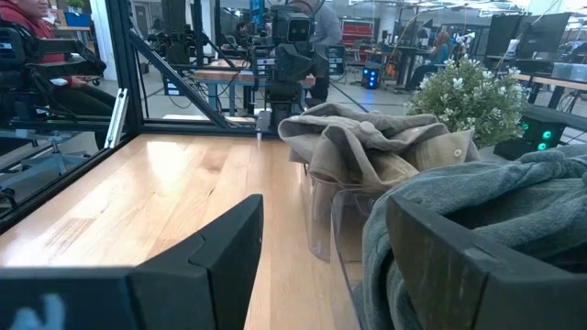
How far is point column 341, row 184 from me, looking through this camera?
roughly 29.1 centimeters

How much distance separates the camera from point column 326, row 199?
roughly 33.2 centimeters

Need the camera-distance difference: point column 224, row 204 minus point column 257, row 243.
roughly 35.1 centimeters

